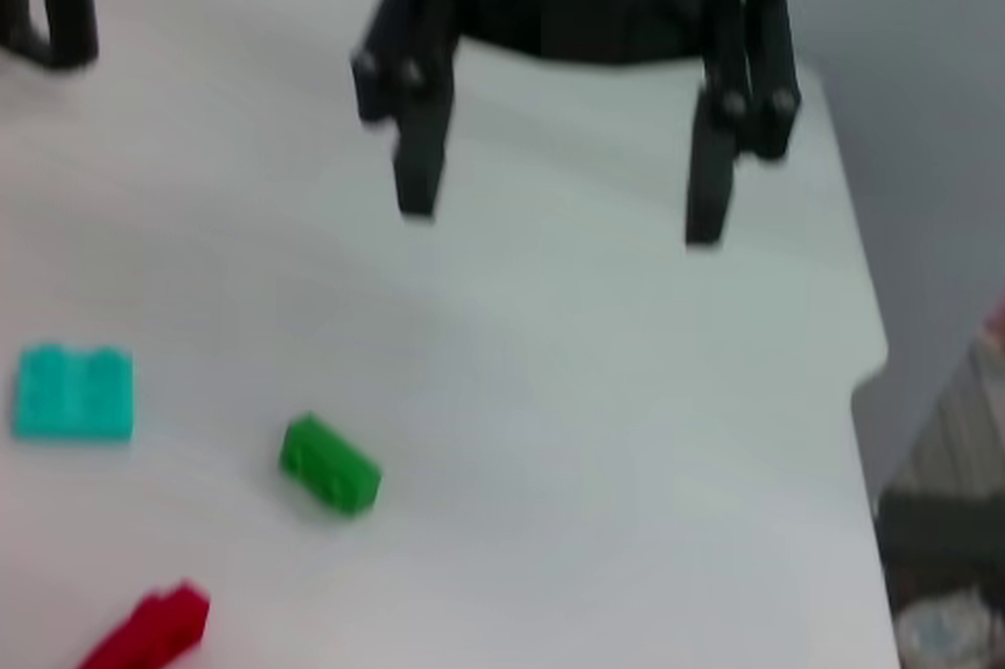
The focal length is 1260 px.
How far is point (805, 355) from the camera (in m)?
0.524
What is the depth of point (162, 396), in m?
0.385
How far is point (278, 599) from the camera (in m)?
0.331
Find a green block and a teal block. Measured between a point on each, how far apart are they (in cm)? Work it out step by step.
Green block: pixel (328, 464), depth ≈ 36.3 cm
Teal block: pixel (75, 392), depth ≈ 36.3 cm
Offset across the image ≈ 7.5 cm
Depth offset = 36.3 - 36.3 = 0.0 cm
Total distance = √(offset across the image² + depth offset²) = √(7.5² + 0.0²) = 7.5 cm
